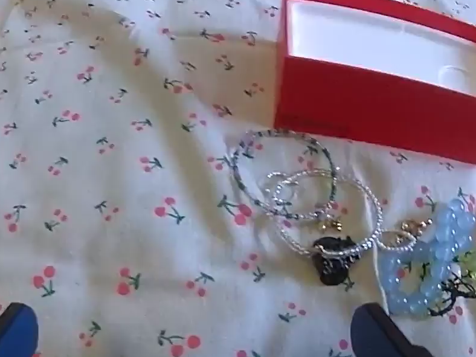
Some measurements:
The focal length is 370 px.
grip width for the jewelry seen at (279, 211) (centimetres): 6.1
